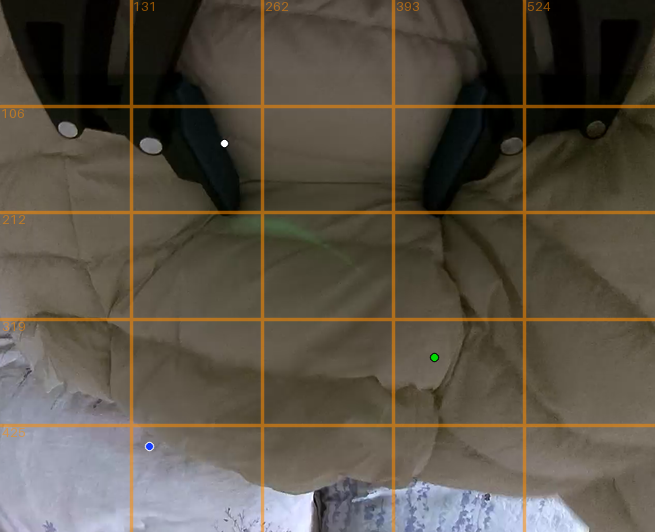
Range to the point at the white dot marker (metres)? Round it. 0.09
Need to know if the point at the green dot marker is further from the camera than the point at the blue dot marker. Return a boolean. False
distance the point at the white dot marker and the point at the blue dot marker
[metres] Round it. 0.26
